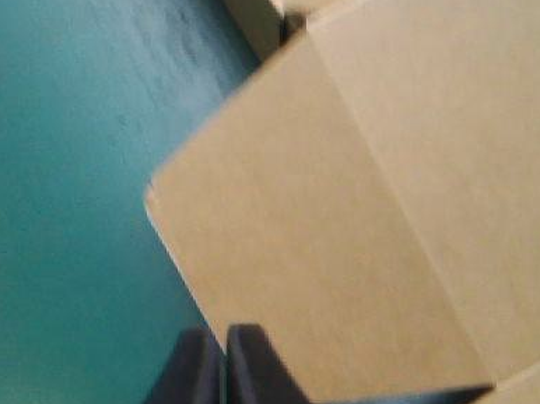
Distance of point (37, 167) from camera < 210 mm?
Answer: no
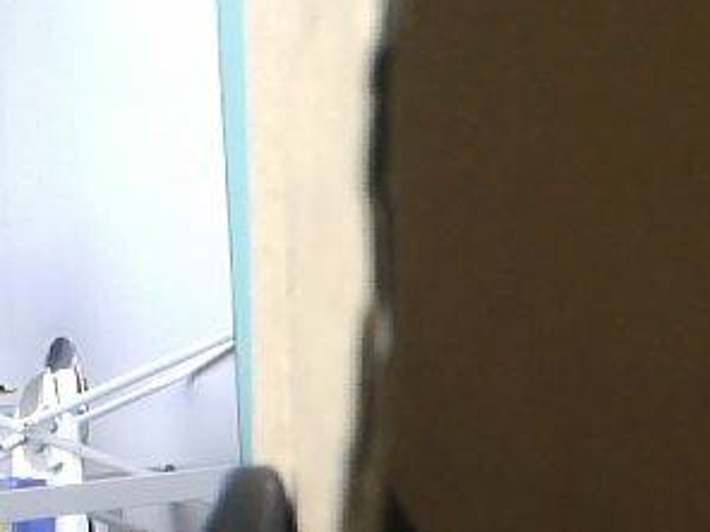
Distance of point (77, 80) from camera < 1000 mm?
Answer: no
